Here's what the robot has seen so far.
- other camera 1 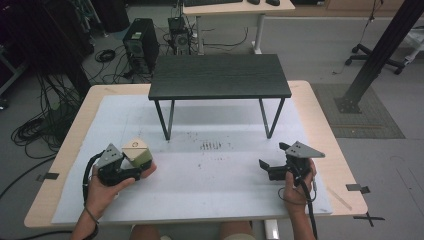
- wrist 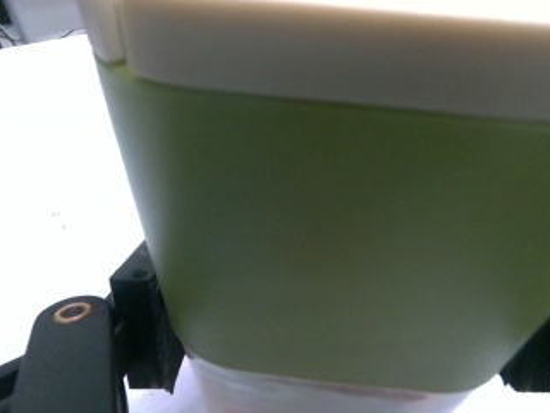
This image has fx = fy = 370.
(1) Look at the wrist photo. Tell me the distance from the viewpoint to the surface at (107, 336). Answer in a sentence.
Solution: The camera sees the surface at (107, 336) at a depth of 6.2 cm.
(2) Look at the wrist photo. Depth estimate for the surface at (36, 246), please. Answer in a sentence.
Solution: The surface at (36, 246) sits 17.2 cm from the camera.
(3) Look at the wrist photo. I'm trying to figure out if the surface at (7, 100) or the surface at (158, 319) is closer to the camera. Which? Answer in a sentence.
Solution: Between the surface at (7, 100) and the surface at (158, 319), the one more in the foreground is the surface at (158, 319).
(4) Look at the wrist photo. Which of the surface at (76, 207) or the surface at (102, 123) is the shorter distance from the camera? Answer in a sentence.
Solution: Between the surface at (102, 123) and the surface at (76, 207), the nearer to the camera turns out to be the surface at (76, 207).
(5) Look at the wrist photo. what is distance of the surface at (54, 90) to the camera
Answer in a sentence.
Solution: The photo places the surface at (54, 90) at a depth of 28.0 cm.
